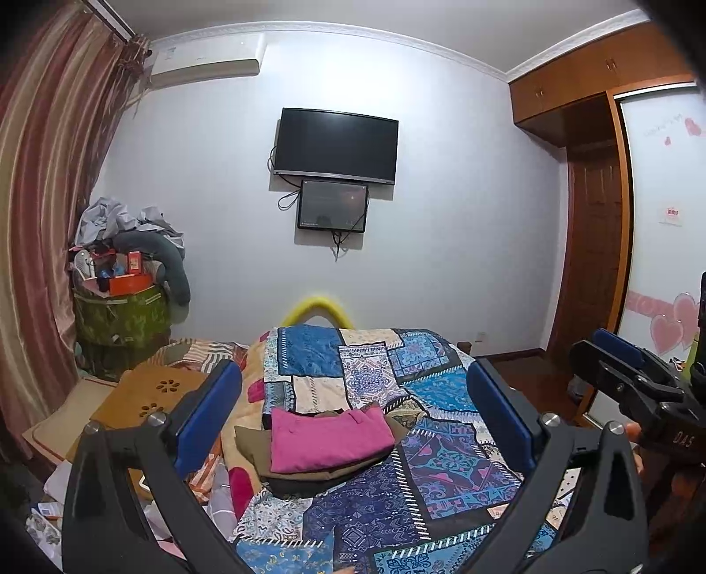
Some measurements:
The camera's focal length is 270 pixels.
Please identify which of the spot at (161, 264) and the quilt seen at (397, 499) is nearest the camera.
I'd say the quilt seen at (397, 499).

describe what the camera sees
A bedroom with folded clothes stacked on a patchwork-covered bed, two screens on the far wall, a striped curtain on the left and dark gripper jaws in the foreground.

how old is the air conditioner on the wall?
Can't tell its age from the photo.

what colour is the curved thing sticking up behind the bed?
It's yellow.

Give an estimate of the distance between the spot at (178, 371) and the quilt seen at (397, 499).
30.4 inches

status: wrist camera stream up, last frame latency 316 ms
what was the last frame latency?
316 ms

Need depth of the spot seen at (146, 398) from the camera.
21.6 inches or so.

